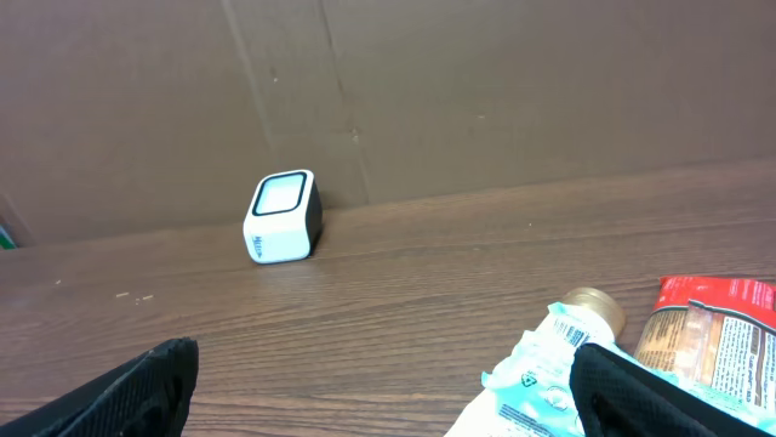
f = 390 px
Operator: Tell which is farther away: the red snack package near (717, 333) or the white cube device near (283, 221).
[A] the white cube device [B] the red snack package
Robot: A
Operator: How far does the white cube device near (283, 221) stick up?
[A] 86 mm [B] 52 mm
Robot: A
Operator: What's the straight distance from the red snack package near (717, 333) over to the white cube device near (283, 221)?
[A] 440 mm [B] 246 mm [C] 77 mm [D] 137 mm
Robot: A
